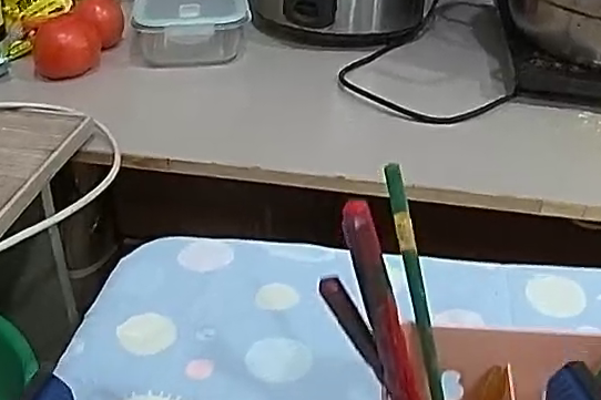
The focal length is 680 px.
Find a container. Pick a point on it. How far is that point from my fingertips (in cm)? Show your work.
Where the fingertips would meet: at (304, 360), depth ≈ 13.1 cm
Container: at (183, 22), depth ≈ 80.3 cm
Ahead = object depth - fingertip depth = 80.3 - 13.1 = 67.2 cm
Right of the fingertips ≈ -14.8 cm
Down from the fingertips ≈ -23.0 cm
Distance = √(ahead² + right² + down²) = √(67.2² + (-14.8)² + (-23.0)²) = 72.6 cm
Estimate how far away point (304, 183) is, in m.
0.64
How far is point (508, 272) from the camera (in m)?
0.57
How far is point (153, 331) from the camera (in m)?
0.51
